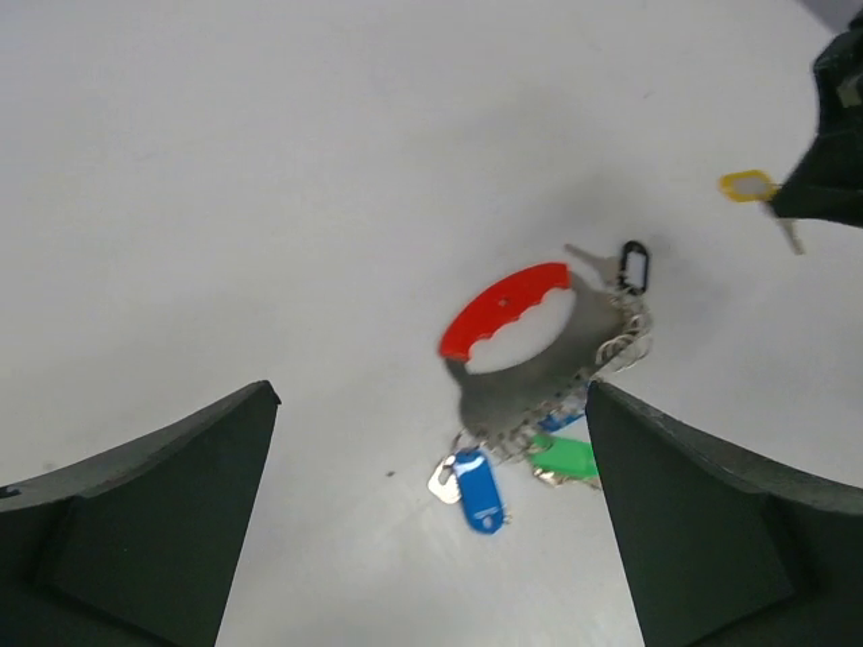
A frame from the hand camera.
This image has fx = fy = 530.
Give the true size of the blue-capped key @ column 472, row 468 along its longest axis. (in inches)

About 1.9in.

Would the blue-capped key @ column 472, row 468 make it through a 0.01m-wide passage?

No.

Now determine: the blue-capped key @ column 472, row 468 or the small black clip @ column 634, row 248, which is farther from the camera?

The small black clip.

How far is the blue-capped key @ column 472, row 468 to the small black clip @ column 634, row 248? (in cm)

About 21.3cm.

